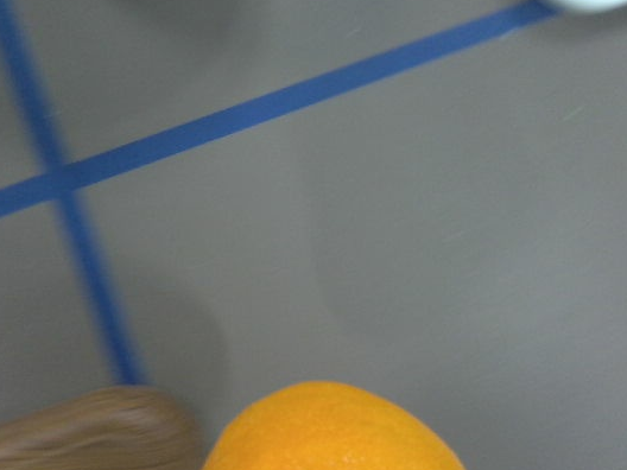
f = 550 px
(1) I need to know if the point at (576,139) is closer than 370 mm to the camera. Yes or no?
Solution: yes
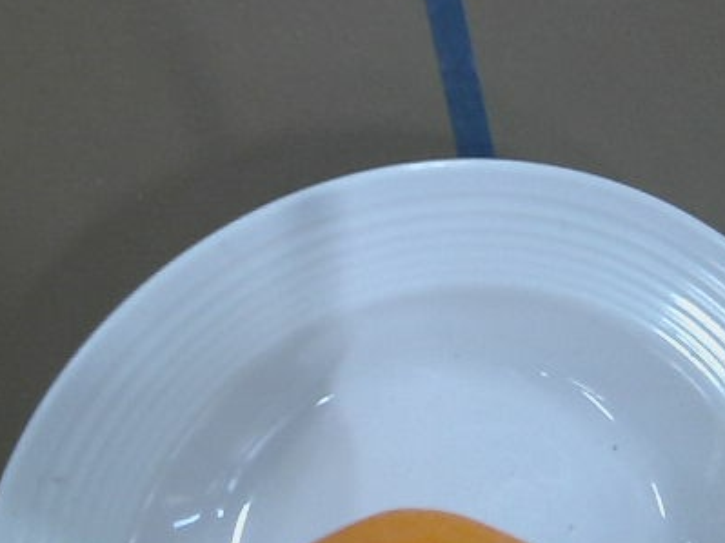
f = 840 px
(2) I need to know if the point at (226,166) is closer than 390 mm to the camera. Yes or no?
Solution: yes
